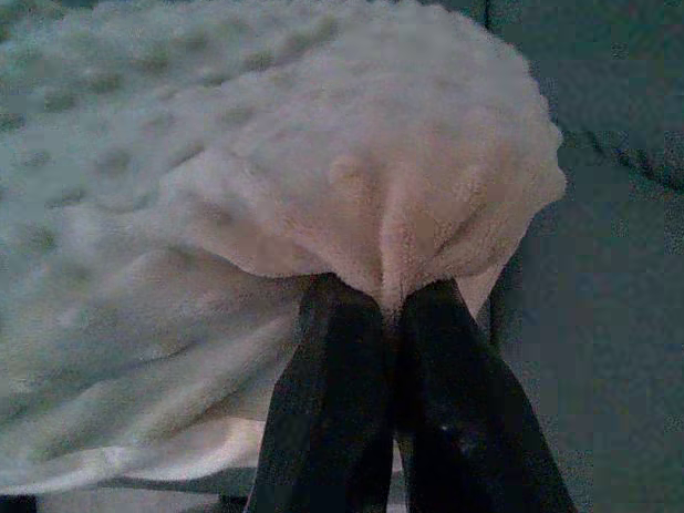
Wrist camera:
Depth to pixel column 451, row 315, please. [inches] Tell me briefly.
I'd estimate 2.7 inches.
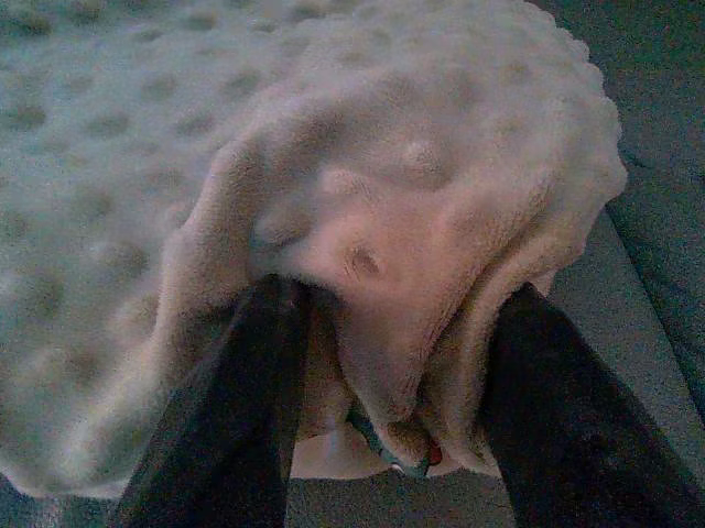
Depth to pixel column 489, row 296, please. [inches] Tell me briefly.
I'd estimate 3.1 inches.
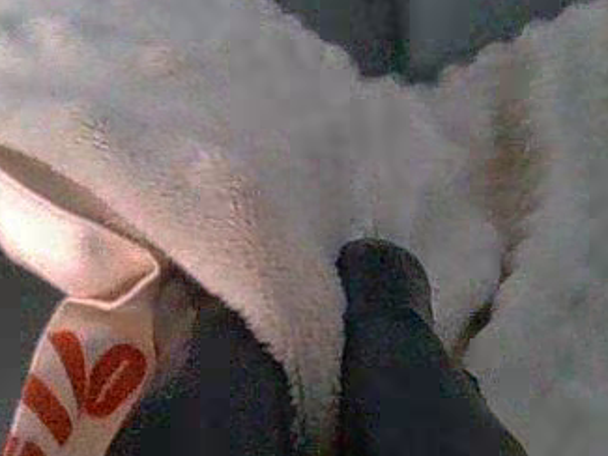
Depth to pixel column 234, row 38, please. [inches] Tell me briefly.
I'd estimate 4.9 inches.
